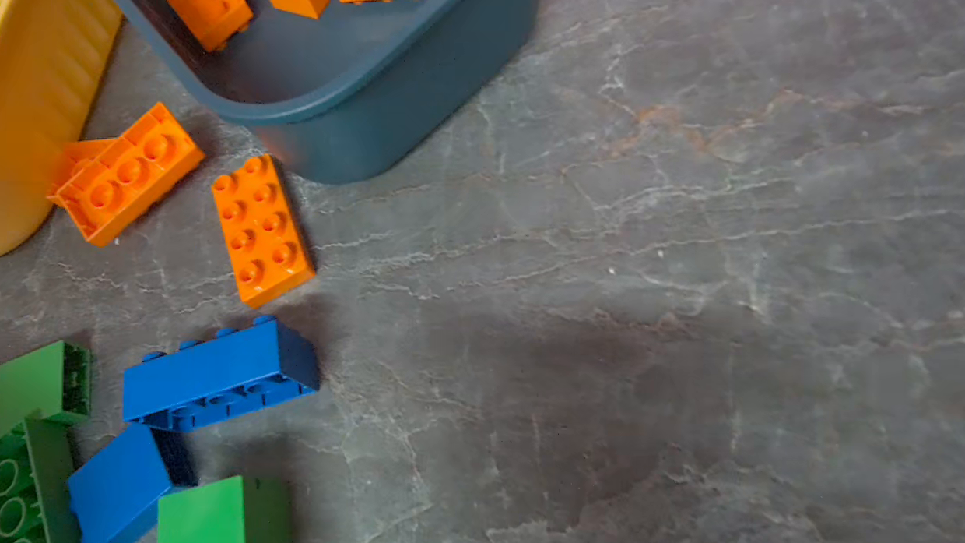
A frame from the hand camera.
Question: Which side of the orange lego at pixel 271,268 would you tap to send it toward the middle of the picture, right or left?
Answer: Left.

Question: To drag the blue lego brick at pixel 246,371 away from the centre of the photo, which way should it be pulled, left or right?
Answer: Left.

